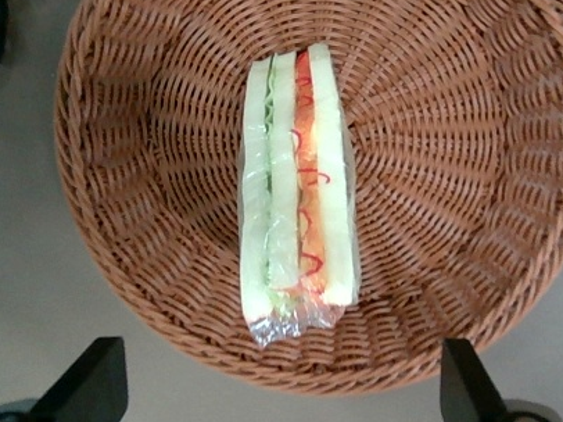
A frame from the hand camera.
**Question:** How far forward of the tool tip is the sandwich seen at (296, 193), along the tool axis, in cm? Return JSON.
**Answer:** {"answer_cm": 9.3}

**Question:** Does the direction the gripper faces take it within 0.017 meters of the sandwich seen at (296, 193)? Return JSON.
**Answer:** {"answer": false}

